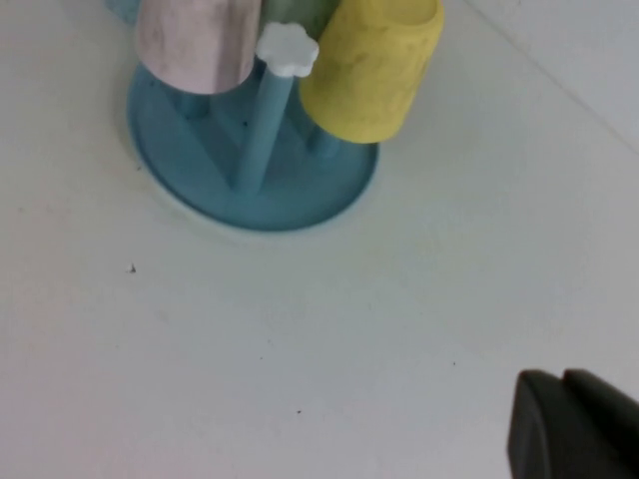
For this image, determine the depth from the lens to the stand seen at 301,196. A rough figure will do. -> 45 cm
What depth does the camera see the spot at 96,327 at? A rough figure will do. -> 37 cm
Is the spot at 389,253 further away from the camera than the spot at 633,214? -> No
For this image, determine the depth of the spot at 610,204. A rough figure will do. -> 55 cm
